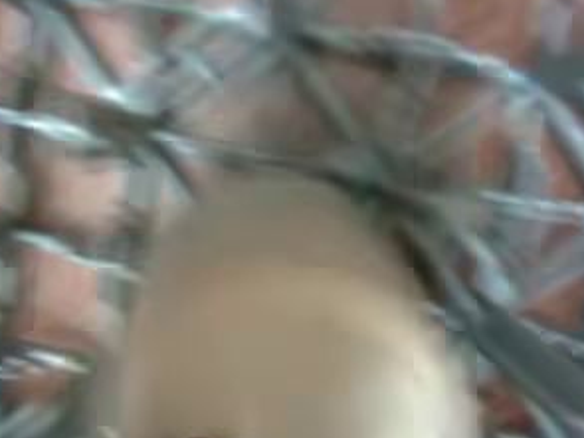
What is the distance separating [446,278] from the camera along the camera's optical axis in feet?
0.650

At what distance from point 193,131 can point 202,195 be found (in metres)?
0.020

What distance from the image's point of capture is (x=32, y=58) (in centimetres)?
19.1

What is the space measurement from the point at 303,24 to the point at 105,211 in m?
0.082

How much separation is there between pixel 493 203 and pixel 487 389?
6.0 cm

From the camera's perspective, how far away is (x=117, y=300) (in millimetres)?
200

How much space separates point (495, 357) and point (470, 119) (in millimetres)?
72

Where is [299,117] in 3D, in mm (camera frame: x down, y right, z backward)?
(-30, 2, -197)

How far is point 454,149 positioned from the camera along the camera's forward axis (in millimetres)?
196

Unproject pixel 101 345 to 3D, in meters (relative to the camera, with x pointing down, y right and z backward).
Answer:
(0.041, -0.061, -0.200)

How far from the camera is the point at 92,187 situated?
0.646ft

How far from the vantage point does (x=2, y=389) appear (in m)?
0.201

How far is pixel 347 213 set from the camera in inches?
7.66

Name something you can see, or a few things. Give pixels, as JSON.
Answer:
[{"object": "whitish cup", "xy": [284, 363]}]

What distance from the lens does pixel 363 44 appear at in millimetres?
193
